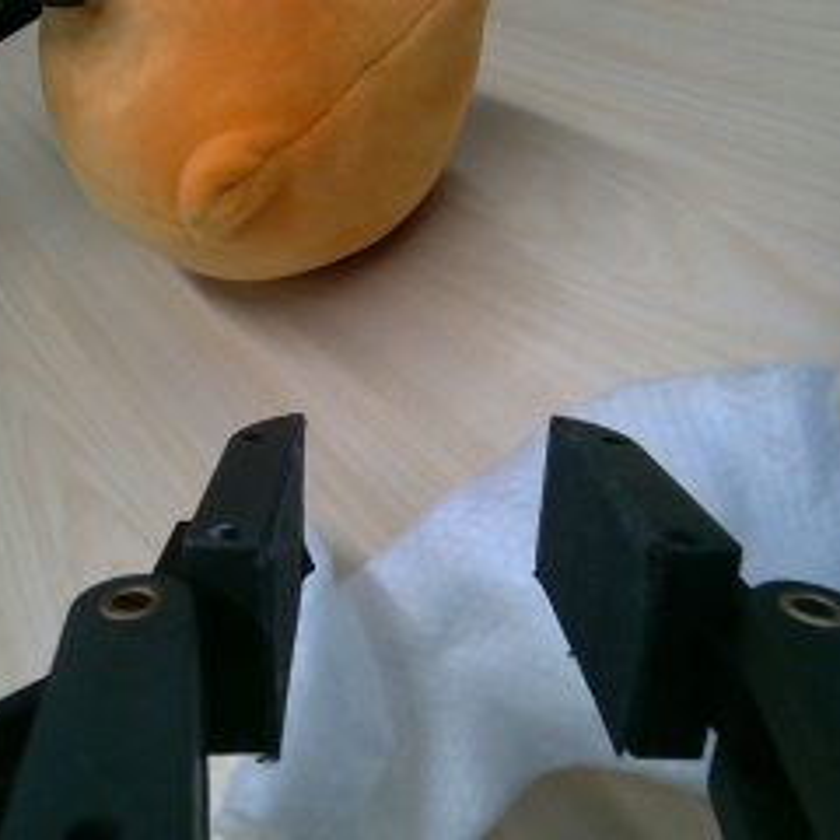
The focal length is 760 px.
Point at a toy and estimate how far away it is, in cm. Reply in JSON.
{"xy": [260, 113], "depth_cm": 19.2}
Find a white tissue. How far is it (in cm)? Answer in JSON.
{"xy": [439, 701], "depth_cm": 14.6}
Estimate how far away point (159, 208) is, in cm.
21.2
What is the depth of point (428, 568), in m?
0.161
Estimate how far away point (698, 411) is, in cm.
15.5
